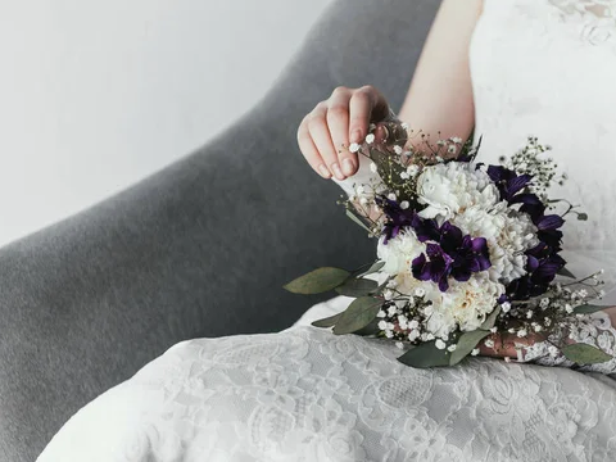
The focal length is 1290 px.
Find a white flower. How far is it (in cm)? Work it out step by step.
Location: (453, 190)
Opposite edges: (417, 193), (496, 188)
Apparent size = sqrt((496 - 417)**2 + (193 - 188)**2) = 79 px
Physical size ~ 6.5 cm
Depth = focal length * physical size / apparent size = 1290 * 6.5 / 79 = 106.1 cm
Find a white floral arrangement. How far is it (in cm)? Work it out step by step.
Location: (458, 253)
Opposite edges: (348, 214), (599, 284)
Apparent size = sqrt((599 - 348)**2 + (284 - 214)**2) = 261 px
Physical size ~ 21.9 cm
Depth = focal length * physical size / apparent size = 1290 * 21.9 / 261 = 108.2 cm
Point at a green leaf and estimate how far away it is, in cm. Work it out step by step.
Location: (318, 281)
Opposite edges: (284, 288), (349, 273)
Apparent size = sqrt((349 - 284)**2 + (288 - 273)**2) = 67 px
Physical size ~ 5.8 cm
Depth = focal length * physical size / apparent size = 1290 * 5.8 / 67 = 111.7 cm
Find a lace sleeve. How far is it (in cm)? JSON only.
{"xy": [580, 334], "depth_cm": 114.9}
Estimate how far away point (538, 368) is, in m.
1.131
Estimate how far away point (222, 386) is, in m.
1.014
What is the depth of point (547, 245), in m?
1.099
